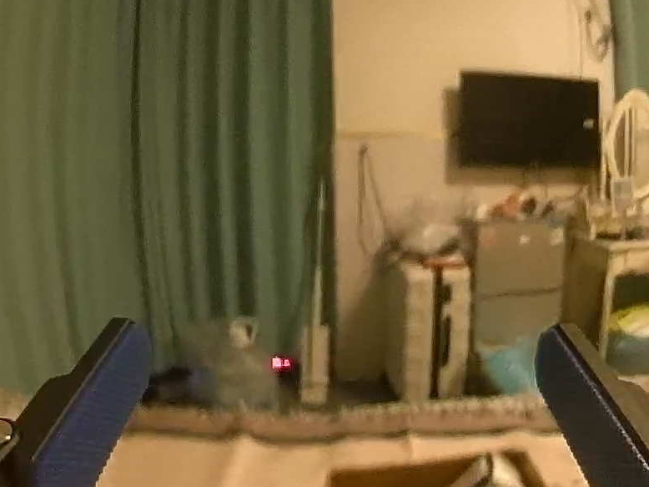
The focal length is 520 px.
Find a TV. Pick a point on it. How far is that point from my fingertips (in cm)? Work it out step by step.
Where the fingertips would meet: at (337, 320), depth ≈ 13.1 cm
TV: at (516, 123), depth ≈ 221.7 cm
Ahead = object depth − fingertip depth = 221.7 − 13.1 = 208.6 cm
Right of the fingertips ≈ 80.4 cm
Down from the fingertips ≈ -31.5 cm
Total distance = √(ahead² + right² + down²) = √(208.6² + 80.4² + (-31.5)²) = 225.8 cm
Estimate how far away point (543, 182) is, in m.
2.271
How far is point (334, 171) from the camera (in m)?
2.275
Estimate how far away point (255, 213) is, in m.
2.231
